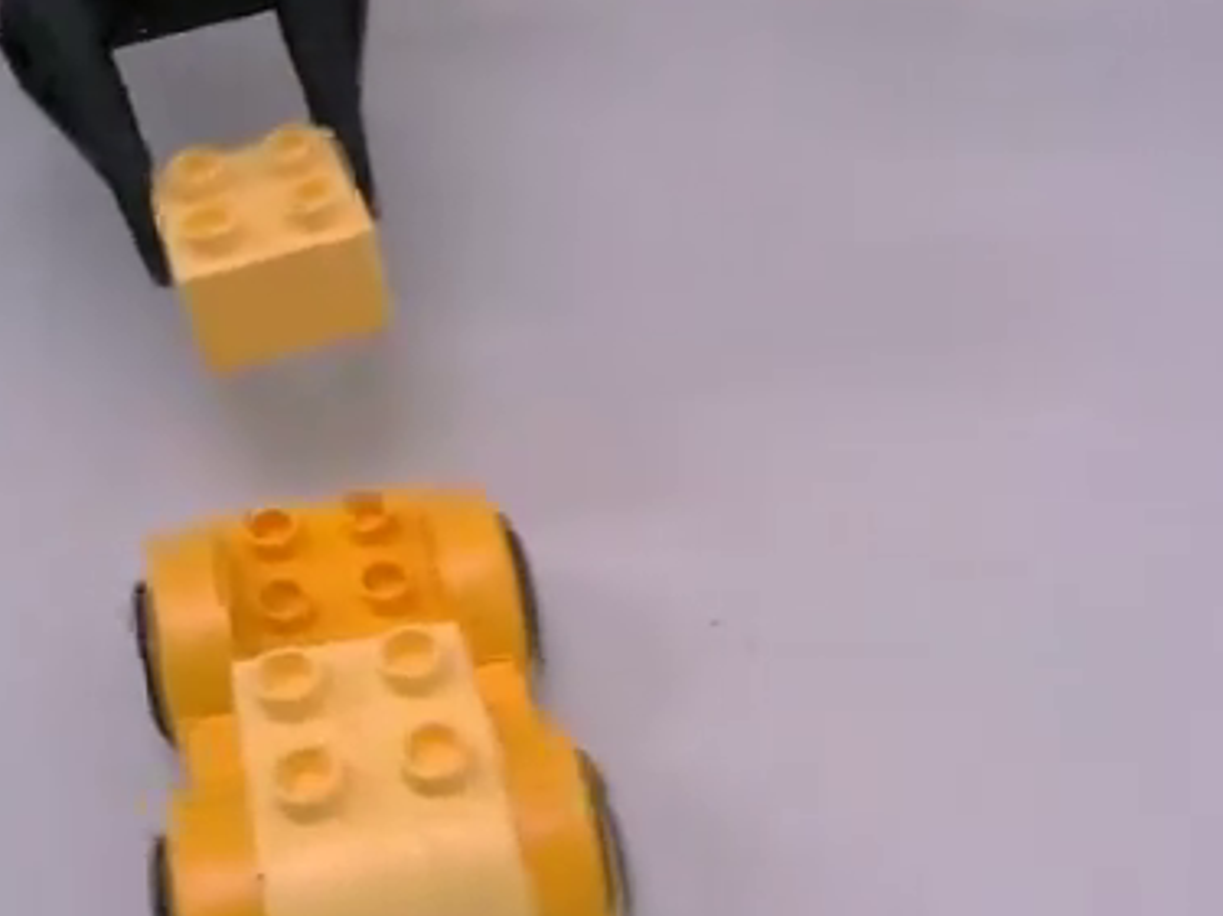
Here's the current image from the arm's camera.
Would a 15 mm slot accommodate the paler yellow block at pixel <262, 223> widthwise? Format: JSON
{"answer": false}
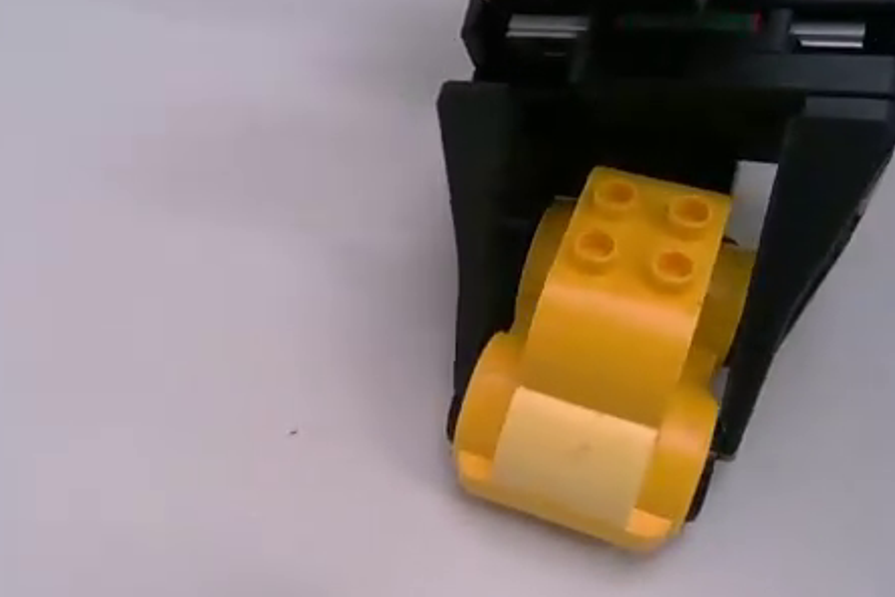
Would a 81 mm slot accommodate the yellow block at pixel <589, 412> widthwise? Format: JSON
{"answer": true}
